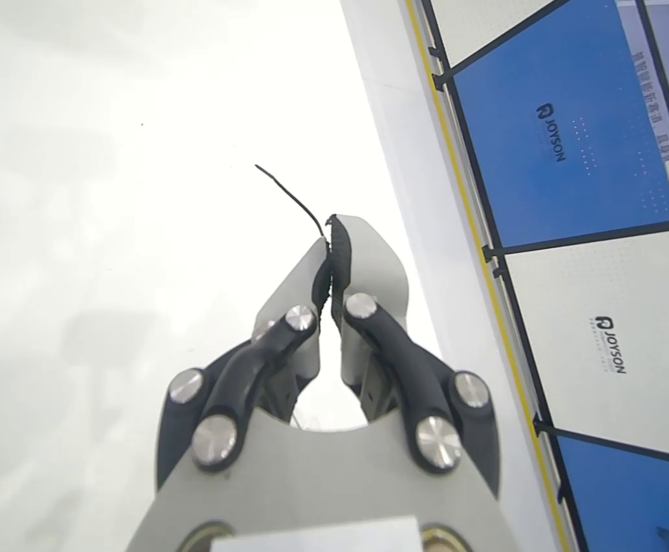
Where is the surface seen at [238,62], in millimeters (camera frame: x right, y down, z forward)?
(-116, -260, 322)

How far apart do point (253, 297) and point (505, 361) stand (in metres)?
1.90

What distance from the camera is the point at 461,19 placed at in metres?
1.42

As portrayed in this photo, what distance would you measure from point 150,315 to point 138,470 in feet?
0.40

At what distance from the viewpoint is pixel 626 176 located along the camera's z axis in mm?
1164

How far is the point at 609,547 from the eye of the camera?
5.638ft

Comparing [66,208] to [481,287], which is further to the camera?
[481,287]

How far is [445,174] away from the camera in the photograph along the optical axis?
60.97 inches

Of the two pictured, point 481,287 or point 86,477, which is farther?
point 481,287

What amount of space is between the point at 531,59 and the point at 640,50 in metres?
0.41

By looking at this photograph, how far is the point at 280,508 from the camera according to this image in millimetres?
57

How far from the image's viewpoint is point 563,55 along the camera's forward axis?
1.17m

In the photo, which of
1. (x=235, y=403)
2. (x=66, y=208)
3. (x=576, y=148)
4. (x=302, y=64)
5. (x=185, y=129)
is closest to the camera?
(x=235, y=403)

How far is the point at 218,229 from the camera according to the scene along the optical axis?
0.31m

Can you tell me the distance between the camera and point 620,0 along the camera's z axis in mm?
961

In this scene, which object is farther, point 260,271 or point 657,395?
point 657,395

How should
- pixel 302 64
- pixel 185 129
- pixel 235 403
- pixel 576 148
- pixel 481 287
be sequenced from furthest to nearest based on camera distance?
pixel 481 287 > pixel 576 148 > pixel 302 64 > pixel 185 129 > pixel 235 403

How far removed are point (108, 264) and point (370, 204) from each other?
13.03 inches

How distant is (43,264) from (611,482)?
2438 mm

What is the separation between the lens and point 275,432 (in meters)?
0.07

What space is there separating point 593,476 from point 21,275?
8.040 feet

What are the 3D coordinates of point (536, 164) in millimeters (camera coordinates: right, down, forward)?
(1098, -605, 1411)

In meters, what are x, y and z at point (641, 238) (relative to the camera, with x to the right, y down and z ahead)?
(1.397, -0.171, 1.204)
